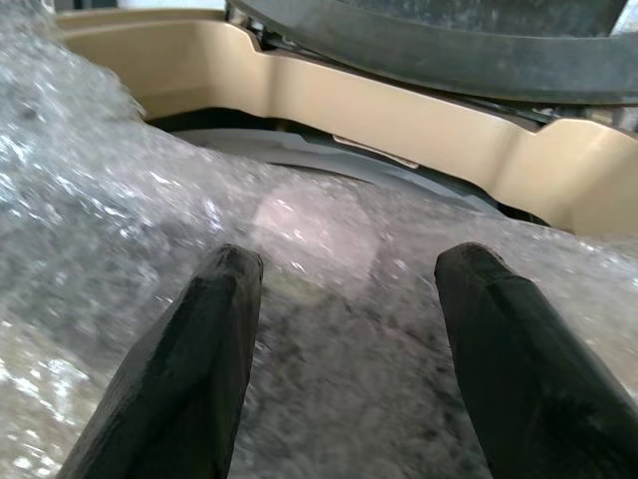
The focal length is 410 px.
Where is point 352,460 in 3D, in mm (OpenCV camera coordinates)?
(8, 50, 88)

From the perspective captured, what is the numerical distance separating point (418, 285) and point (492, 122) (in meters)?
0.318

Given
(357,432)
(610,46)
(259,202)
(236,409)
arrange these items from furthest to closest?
(610,46), (259,202), (357,432), (236,409)

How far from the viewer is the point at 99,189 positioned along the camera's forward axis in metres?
0.133

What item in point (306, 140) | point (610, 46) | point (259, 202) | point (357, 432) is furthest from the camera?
point (306, 140)

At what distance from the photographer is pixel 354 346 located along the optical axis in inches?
4.15

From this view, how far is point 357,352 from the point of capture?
0.342 ft

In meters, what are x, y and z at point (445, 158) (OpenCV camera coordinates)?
(0.133, -0.074, 0.424)

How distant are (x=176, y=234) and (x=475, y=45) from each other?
0.351 meters

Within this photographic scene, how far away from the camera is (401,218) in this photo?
0.415ft

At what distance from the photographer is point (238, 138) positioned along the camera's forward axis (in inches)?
20.79

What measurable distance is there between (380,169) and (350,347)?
0.404 meters

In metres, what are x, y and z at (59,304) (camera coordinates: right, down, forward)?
(-0.068, 0.020, 0.108)

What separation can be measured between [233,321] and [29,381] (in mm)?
67

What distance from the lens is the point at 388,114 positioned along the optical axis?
0.421 meters

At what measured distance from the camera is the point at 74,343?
0.102 metres

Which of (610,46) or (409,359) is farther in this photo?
(610,46)

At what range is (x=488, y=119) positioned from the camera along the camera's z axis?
0.378 meters

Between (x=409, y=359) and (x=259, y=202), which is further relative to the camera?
(x=259, y=202)

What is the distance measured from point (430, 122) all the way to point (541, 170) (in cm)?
11.5

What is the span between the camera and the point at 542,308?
6.7 cm
